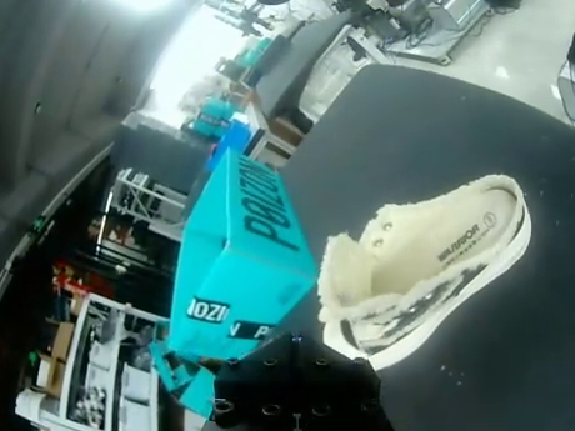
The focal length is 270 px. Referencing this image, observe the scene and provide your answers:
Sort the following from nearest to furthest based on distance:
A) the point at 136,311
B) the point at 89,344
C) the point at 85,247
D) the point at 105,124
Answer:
1. the point at 89,344
2. the point at 136,311
3. the point at 85,247
4. the point at 105,124

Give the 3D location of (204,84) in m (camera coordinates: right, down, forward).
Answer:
(-1.700, -2.725, 4.771)

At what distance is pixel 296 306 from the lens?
415 mm

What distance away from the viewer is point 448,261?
8.35 inches

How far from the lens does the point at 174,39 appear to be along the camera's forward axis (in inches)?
158.10

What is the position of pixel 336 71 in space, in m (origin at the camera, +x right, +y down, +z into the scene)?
(0.533, -1.624, 2.616)

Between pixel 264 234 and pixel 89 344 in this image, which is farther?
pixel 89 344

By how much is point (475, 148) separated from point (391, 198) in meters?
0.137

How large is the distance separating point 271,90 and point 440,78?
1191 millimetres

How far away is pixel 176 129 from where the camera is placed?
1681 mm

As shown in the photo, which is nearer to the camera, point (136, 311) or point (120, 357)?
point (120, 357)

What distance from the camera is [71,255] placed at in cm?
211.3

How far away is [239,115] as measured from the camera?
1626 millimetres

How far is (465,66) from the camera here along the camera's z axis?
44.96 inches

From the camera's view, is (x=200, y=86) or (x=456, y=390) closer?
(x=456, y=390)

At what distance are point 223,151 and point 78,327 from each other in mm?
1935

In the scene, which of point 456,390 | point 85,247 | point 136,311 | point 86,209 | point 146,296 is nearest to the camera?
point 456,390

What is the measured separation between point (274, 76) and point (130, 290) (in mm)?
2458

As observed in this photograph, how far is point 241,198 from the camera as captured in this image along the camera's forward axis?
1.496 ft

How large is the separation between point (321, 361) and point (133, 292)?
115.76 inches

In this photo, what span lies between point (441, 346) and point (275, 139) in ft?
4.099

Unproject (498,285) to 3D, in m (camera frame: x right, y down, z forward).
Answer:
(0.194, 0.059, 0.180)

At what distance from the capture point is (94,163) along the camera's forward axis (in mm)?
4147
